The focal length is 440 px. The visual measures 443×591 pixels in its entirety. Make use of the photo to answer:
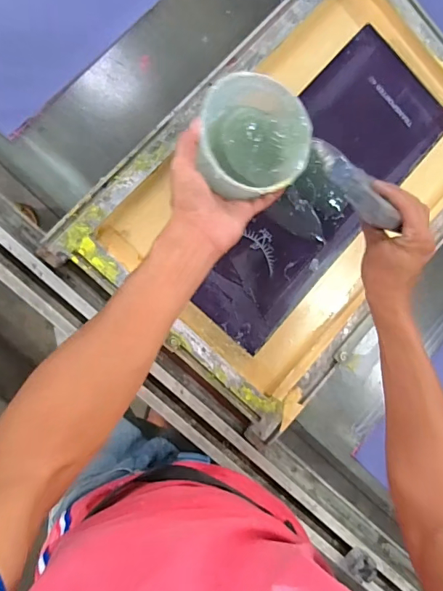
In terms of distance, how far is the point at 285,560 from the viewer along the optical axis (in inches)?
12.15

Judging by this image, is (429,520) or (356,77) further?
(356,77)

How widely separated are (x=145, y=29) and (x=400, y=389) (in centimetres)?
56.2

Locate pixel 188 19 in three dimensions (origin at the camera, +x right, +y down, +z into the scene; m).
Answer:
(-0.045, -0.378, 0.609)

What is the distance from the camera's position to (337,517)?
2.161ft

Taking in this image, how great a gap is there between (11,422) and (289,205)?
1.496ft

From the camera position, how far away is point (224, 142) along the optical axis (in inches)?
18.48

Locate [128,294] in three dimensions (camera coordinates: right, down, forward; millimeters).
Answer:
(-83, -1, 399)

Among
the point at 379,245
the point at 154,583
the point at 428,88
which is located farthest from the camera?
the point at 428,88

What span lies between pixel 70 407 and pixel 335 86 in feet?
1.889

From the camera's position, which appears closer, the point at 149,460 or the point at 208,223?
the point at 208,223

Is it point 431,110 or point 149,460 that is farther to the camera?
point 431,110

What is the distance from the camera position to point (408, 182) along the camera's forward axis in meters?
0.676

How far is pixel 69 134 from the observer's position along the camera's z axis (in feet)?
1.922

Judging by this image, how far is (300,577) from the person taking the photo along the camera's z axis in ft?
0.940

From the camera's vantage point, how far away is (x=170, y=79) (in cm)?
61.8

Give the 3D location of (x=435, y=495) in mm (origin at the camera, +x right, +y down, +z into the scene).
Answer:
(199, 186, 400)

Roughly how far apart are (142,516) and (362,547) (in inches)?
16.70

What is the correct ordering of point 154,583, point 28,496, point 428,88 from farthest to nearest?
1. point 428,88
2. point 28,496
3. point 154,583

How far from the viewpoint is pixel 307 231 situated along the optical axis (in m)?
0.651

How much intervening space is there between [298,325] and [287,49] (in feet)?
1.322

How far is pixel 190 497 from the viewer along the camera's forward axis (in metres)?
0.447

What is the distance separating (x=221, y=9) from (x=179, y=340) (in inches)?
18.26
